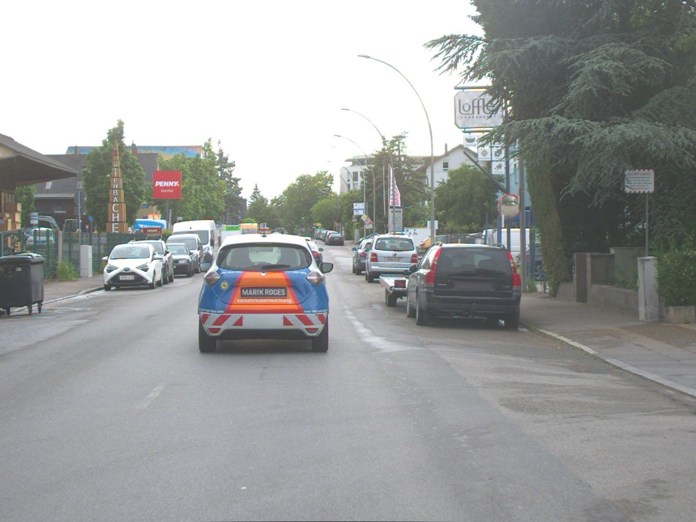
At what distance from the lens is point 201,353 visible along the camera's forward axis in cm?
1979

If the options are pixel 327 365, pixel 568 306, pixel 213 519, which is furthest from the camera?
pixel 568 306

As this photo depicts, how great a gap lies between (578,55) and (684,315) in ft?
20.8

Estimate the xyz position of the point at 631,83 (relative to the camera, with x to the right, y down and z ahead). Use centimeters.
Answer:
(492, -306, 2596)

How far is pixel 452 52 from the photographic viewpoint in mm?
27961

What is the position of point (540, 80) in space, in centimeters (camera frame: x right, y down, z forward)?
(373, -347, 2897)

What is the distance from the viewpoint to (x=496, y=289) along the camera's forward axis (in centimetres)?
2531

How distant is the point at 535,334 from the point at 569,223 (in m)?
8.60

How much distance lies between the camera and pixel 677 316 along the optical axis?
24702mm

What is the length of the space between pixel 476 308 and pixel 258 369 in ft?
26.0

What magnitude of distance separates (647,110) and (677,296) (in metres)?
6.87

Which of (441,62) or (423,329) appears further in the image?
(441,62)

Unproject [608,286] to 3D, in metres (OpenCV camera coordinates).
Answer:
(5.38, 0.53, 30.96)

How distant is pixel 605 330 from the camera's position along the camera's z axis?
2478cm

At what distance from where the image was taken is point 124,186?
251 feet

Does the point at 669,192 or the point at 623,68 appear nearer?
the point at 623,68

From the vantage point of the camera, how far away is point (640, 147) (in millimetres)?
26928

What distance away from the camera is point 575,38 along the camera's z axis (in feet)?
104

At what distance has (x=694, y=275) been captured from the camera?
79.5 ft

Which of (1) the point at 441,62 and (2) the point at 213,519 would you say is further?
(1) the point at 441,62

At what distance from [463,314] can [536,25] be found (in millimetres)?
9341

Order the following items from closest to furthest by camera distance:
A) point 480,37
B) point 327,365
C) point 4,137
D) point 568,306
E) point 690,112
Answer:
1. point 327,365
2. point 690,112
3. point 480,37
4. point 568,306
5. point 4,137

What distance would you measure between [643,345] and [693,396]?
6.08 meters
